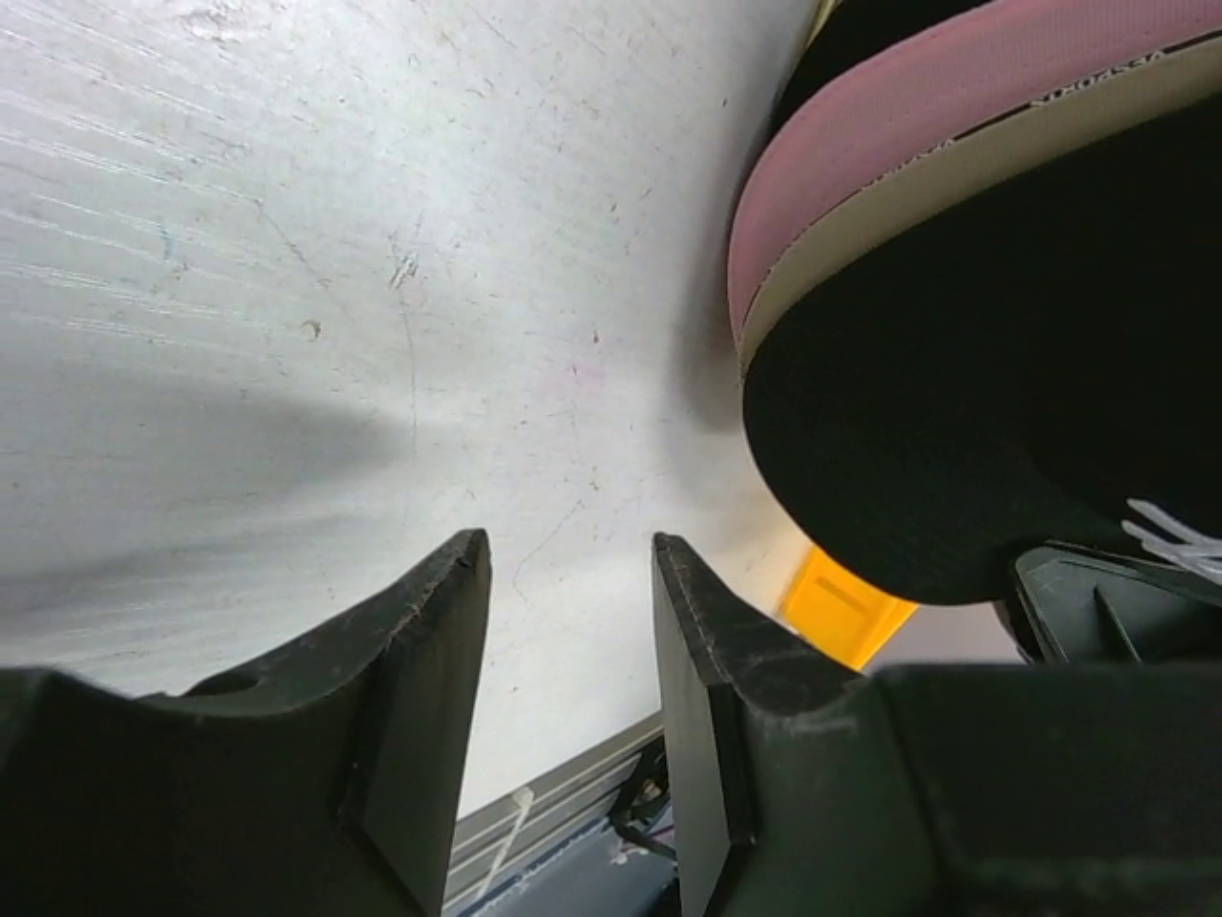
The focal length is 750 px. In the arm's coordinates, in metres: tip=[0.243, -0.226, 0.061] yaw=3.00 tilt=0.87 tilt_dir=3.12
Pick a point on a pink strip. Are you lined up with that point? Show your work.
Pink strip: at (1007, 52)
Going straight down, the gripper lands at: (429, 452)
Gap right in the image ≈ 0.095 m
Gap up in the image ≈ 0.074 m
Image right, in the arm's axes = (cos(yaw), sin(yaw)) = (cos(3.00), sin(3.00)) = (-0.990, 0.141)
Image up, in the arm's axes = (-sin(yaw), cos(yaw)) = (-0.141, -0.990)
Move = gap right * image right + gap up * image up = 0.095 * (-0.990, 0.141) + 0.074 * (-0.141, -0.990) = (-0.104, -0.060) m
Goal = tip + move = (0.243, -0.226) + (-0.104, -0.060) = (0.139, -0.286) m
Distance to move = sqrt((-0.104)^2 + (-0.060)^2) = 0.120 m
Lined up (within 0.02 m)? 0.120 >= 0.02, so no
